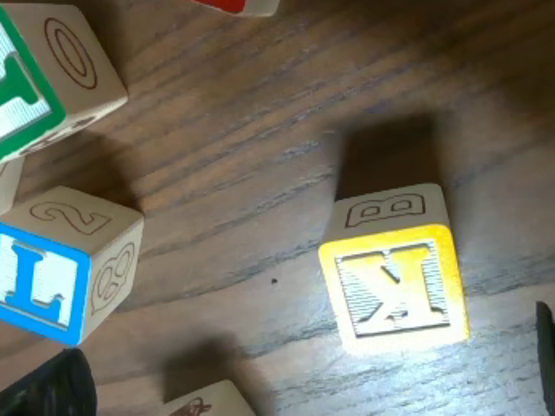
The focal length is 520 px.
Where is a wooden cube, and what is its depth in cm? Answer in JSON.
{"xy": [64, 242], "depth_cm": 13.3}
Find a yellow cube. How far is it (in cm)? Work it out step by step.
Pixel: (389, 260)
Endpoints: (327, 285), (457, 259)
Size in the image = √((457 − 327)² + (285 − 259)²) = 133 px
Actual size ≈ 3.0 cm
Depth = focal length × actual size / size in the image = 520 × 3.0 / 133 = 11.7 cm
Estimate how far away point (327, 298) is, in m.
0.157
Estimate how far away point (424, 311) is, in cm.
11.9
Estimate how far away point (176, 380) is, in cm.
17.7
